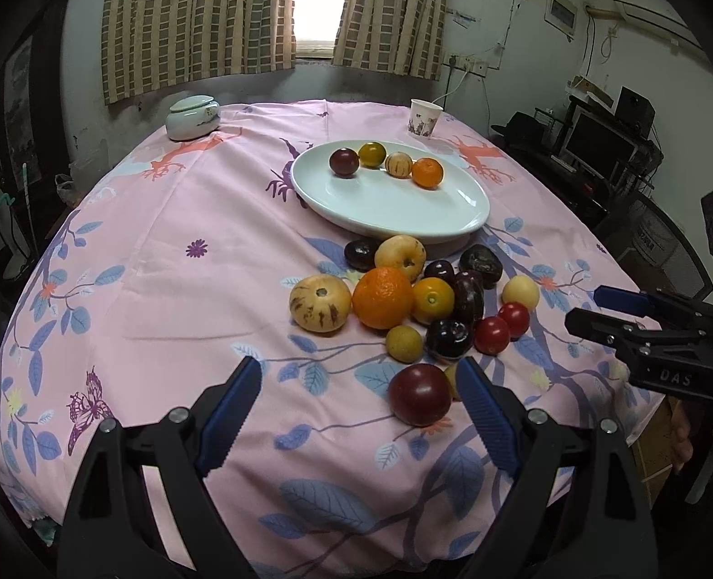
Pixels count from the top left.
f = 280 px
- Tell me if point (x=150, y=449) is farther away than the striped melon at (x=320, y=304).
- no
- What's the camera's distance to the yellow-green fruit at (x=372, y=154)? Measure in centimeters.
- Somewhere near 37.4 cm.
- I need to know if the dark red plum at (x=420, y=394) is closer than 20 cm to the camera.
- yes
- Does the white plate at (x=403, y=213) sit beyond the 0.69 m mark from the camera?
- no
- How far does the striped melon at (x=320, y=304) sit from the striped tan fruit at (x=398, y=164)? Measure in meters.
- Estimated: 0.266 m.
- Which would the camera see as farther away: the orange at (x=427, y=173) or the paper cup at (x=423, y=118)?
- The paper cup is farther.
